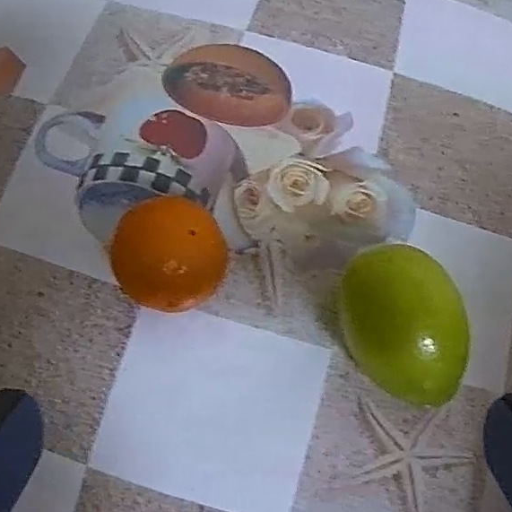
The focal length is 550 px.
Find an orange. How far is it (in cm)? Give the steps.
Pixel: (166, 252)
Edge pixels: (141, 201), (193, 306)
Apparent size = √((193 - 141)² + (306 - 201)²) = 117 px
Physical size ≈ 3.6 cm
Distance = focal length × physical size / apparent size = 550 × 3.6 / 117 = 16.9 cm
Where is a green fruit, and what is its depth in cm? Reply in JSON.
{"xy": [400, 308], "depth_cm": 15.6}
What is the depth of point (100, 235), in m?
0.19
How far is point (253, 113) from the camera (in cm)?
21.7
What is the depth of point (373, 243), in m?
0.20
